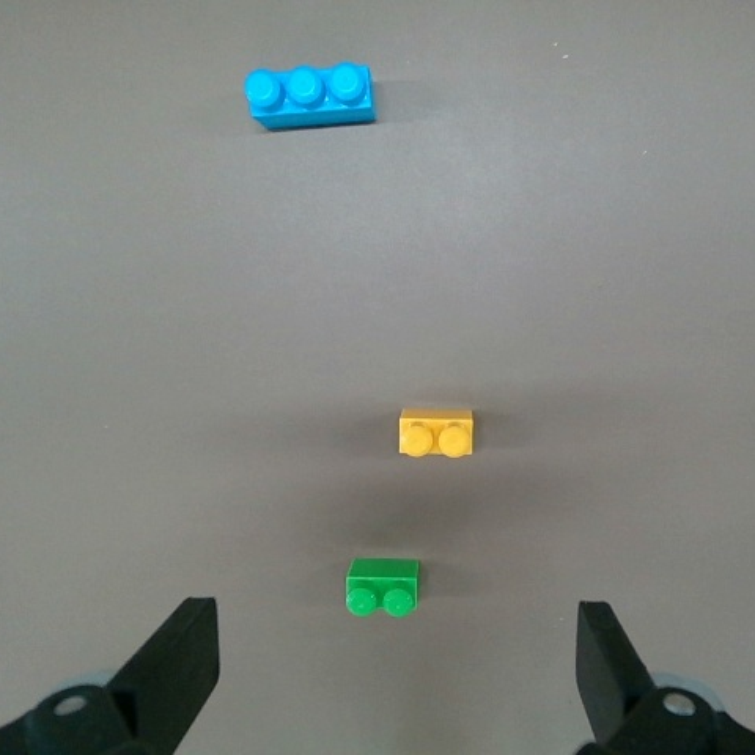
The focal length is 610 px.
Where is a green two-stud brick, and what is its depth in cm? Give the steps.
Location: (383, 585)
Edges: (346, 588), (419, 588)
Apparent size = 419 - 346 = 73 px
True size ≈ 6.3 cm
Depth = focal length × true size / apparent size = 610 × 6.3 / 73 = 52.6 cm
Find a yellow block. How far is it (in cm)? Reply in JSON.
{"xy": [438, 434], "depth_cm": 50.9}
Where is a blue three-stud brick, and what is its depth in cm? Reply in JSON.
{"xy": [307, 96], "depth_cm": 45.6}
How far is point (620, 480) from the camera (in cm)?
55.8
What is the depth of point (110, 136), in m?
0.503
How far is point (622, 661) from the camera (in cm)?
11.9
